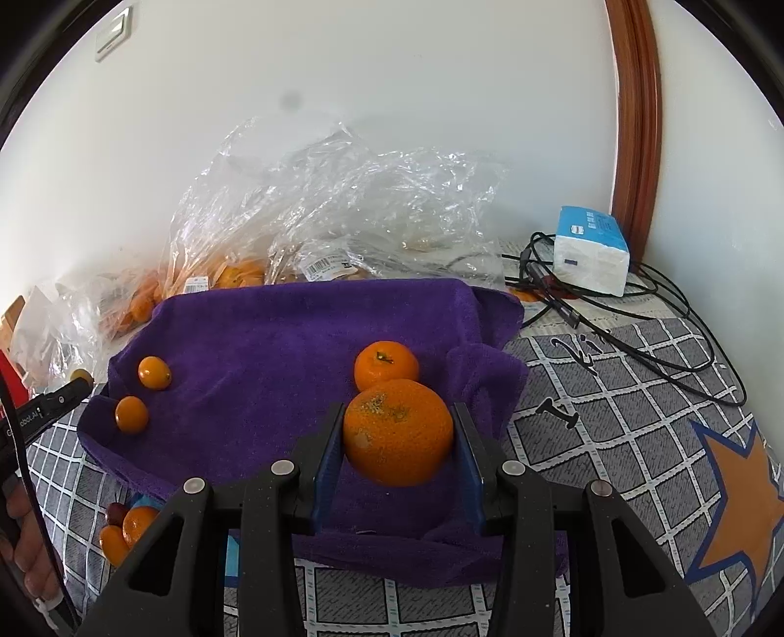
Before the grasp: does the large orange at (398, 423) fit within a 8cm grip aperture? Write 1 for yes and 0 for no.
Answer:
1
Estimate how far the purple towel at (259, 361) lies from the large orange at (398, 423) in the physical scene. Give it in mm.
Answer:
approx 183mm
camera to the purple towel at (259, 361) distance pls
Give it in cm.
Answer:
The purple towel at (259, 361) sits about 23.6cm away.
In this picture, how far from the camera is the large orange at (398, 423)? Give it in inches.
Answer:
About 3.8in.
